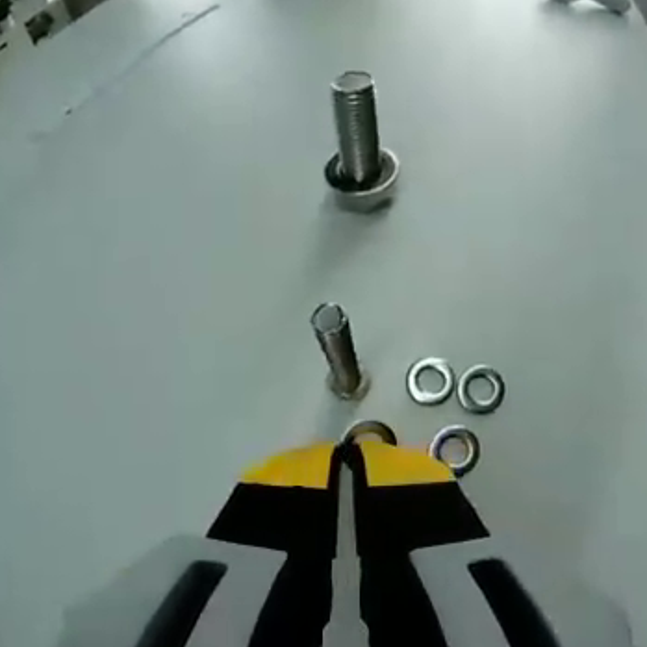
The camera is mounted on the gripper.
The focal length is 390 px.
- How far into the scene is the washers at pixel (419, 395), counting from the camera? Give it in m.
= 0.143
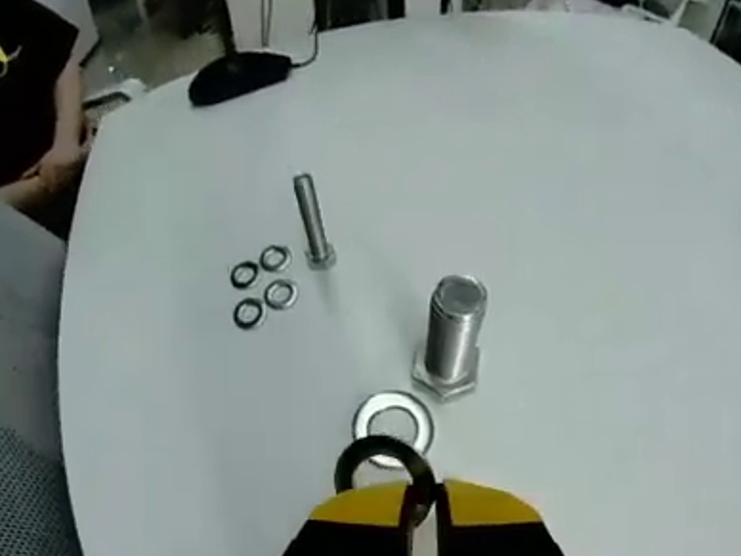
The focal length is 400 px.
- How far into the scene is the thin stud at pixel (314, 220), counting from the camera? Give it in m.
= 0.196
